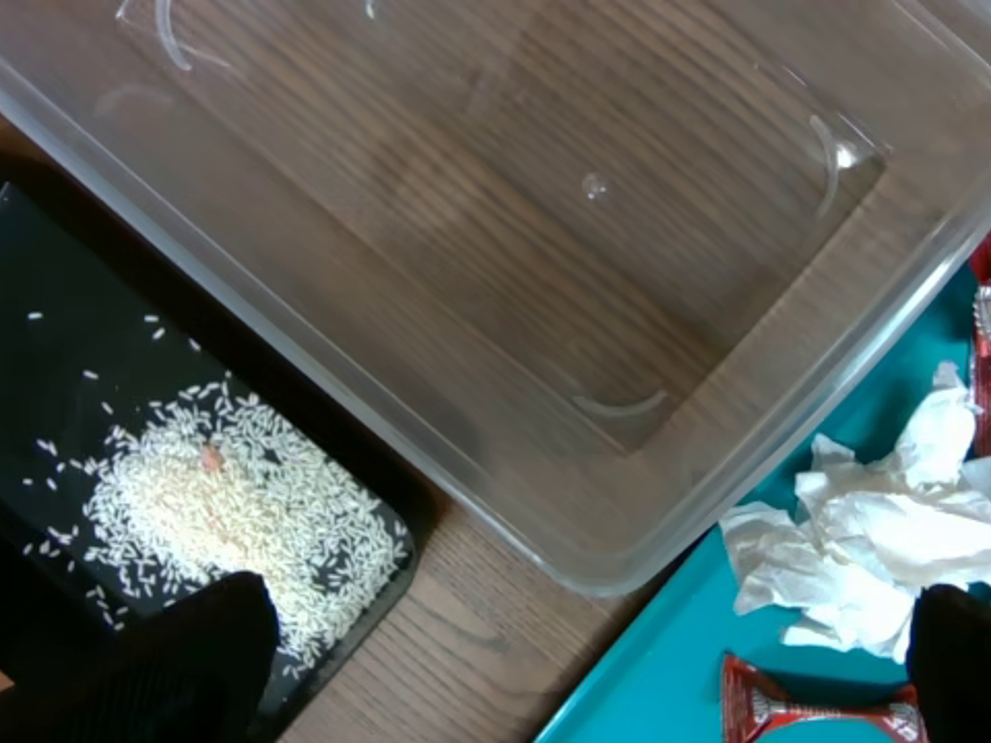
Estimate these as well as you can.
Looking at this photo, what's the depth of the black tray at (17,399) (centimetres)?
Answer: Looks like 31.6 cm.
How far do I shift left or right to line up with the black tray (centimetres)?
Answer: Best guess: 27.4 cm to the left.
